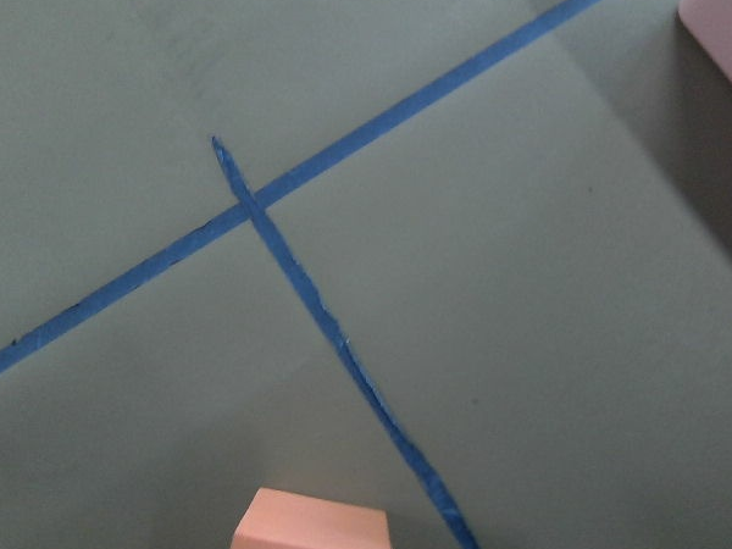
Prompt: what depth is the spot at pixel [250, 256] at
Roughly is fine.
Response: 286 mm from the camera.

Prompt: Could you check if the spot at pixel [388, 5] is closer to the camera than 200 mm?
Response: no

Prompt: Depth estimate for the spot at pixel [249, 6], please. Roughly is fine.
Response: 301 mm from the camera.

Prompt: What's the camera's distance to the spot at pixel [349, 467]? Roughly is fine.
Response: Somewhere near 274 mm.

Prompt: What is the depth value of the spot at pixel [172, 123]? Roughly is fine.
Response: It's 293 mm away.

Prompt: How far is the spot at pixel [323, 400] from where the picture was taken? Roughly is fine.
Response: The camera is 277 mm from the spot at pixel [323, 400].

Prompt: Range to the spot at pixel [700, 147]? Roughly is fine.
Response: Approximately 294 mm.

